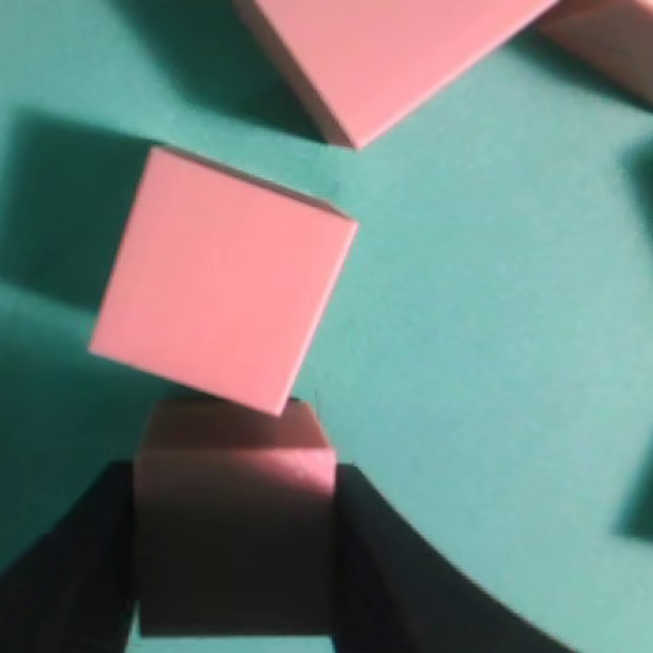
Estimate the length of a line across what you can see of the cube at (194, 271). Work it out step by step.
Actual span ≈ 2.9 cm
Endpoints: (121, 246), (320, 316)
Span in pixels = sqrt((320 - 121)^2 + (316 - 246)^2) = 211 px
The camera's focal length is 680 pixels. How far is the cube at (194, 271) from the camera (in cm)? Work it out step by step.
Depth = focal length * actual span / span in pixels = 680 * 2.9 / 211 = 9.3 cm
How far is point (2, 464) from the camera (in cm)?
13.2
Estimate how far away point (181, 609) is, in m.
0.104
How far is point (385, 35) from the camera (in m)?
0.087
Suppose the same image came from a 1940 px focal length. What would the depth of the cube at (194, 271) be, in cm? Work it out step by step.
Depth = focal length * actual span / span in pixels = 1940 * 2.9 / 211 = 26.7 cm
